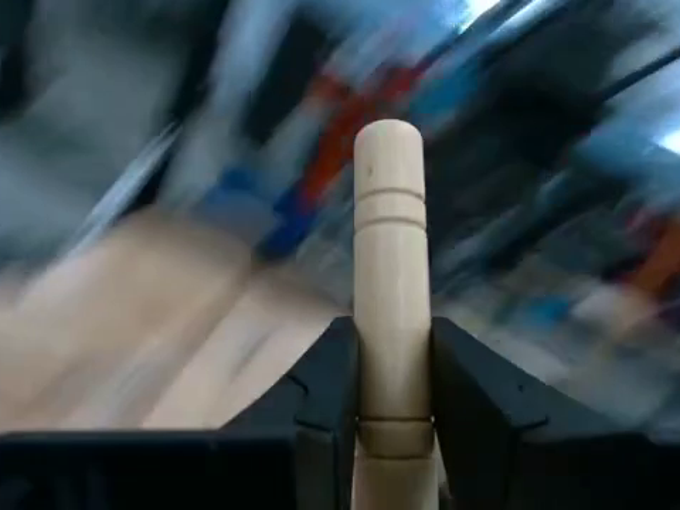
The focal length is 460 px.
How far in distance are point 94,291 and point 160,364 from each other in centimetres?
11.7

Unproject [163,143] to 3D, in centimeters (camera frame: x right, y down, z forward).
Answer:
(-23.3, -14.7, 60.9)

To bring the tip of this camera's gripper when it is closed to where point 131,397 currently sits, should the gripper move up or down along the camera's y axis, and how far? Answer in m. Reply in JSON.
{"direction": "down", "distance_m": 0.096}

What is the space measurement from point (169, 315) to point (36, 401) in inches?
6.63

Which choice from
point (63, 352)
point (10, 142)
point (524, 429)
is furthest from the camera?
point (10, 142)

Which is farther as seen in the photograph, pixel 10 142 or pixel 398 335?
pixel 10 142

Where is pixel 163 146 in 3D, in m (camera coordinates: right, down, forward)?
(-0.233, -0.143, 0.609)

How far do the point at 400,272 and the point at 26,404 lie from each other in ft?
1.107

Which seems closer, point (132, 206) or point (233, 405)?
point (233, 405)

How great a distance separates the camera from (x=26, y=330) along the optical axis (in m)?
0.380

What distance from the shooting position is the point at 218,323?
514mm

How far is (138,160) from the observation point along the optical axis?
1.970 feet

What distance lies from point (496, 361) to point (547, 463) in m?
0.031

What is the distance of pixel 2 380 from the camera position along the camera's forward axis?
1.084ft

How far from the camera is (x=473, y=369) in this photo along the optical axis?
0.076 meters

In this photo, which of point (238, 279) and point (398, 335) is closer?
point (398, 335)

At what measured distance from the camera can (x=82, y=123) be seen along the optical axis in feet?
2.326

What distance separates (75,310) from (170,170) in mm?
263

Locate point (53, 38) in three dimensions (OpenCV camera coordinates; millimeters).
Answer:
(-424, -319, 679)

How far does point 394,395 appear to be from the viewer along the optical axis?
9.3 cm

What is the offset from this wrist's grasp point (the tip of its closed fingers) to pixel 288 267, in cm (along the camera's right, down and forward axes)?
(-9.2, 0.0, 61.0)

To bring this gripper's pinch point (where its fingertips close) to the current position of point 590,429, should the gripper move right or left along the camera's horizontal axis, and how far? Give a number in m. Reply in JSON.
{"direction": "right", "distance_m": 0.020}

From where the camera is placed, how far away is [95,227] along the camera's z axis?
0.558m

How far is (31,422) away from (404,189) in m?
0.329

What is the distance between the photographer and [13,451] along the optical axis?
0.036 metres

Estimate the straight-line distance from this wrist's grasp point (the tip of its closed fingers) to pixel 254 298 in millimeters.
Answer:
509

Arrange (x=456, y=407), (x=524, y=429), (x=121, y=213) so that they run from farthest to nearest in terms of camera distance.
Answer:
(x=121, y=213)
(x=456, y=407)
(x=524, y=429)
